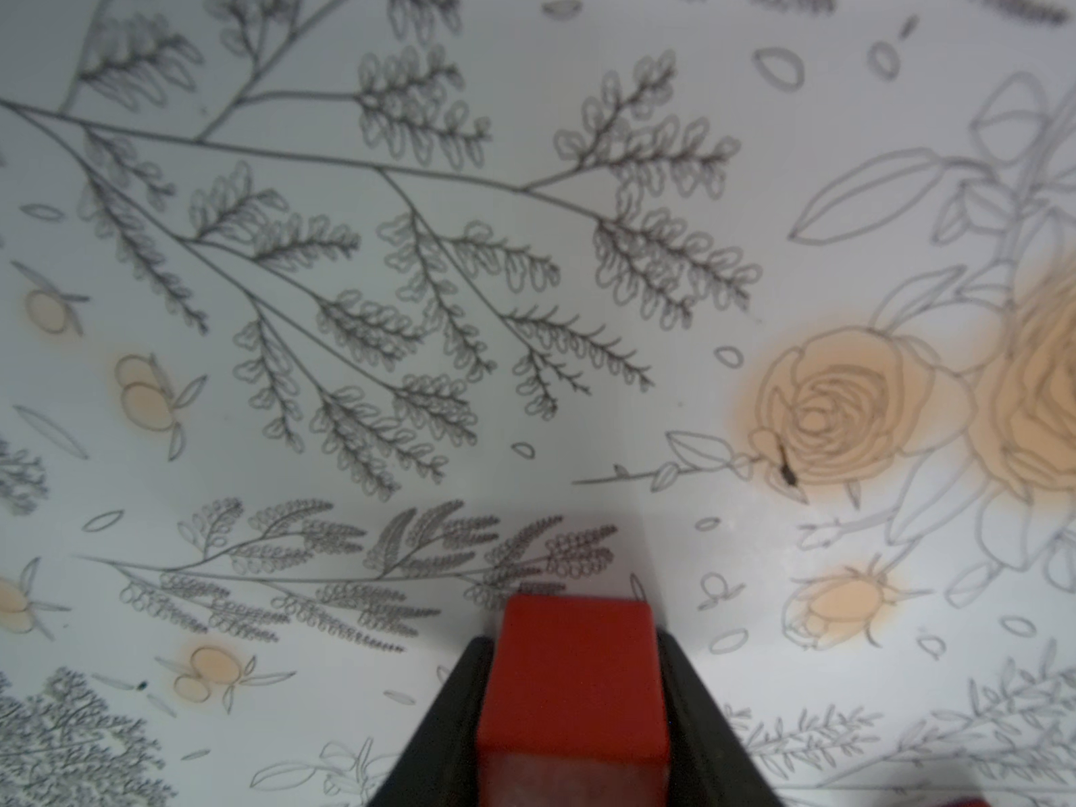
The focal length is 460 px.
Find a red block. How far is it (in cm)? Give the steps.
Position in the image: (573, 743)
Endpoints: (484, 700), (663, 700)
Span in the image = 663 − 484 = 179 px
Actual span ≈ 2.9 cm
Depth = focal length × actual span ÷ span in the image = 460 × 2.9 ÷ 179 = 7.5 cm
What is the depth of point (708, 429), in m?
0.078
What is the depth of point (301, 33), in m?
0.062
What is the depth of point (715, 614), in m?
0.091
